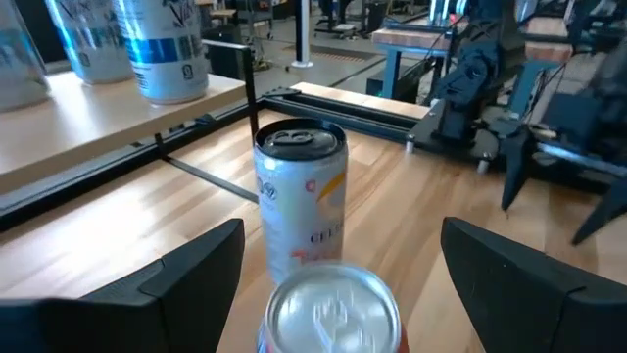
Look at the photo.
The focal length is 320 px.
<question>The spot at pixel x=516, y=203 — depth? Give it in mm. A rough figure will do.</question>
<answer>397</answer>
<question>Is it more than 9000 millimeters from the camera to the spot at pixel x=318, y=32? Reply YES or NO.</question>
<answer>NO</answer>
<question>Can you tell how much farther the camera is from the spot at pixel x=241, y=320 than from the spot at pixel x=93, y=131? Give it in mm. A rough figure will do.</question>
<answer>43</answer>
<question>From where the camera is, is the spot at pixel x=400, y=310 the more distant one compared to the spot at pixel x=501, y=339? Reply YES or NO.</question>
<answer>YES</answer>
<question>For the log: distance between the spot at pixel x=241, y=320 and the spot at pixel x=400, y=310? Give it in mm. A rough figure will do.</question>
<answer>134</answer>
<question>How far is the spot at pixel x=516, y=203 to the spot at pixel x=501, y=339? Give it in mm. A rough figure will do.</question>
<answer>381</answer>
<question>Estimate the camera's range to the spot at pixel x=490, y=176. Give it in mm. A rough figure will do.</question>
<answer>448</answer>
